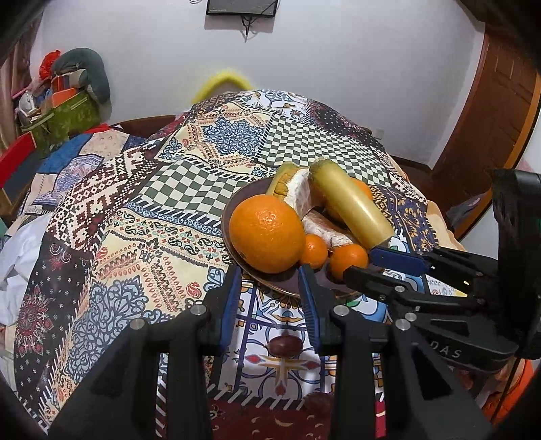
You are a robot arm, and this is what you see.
measured depth of the large orange @ (265,233): 6 inches
distance camera to the patchwork cloth @ (152,203): 9 inches
point (279,118) distance to camera: 18 inches
real distance the patchwork cloth @ (152,203) to the large orange @ (265,233): 6 inches
depth to point (223,132): 15 inches
point (365,168) camera depth: 14 inches
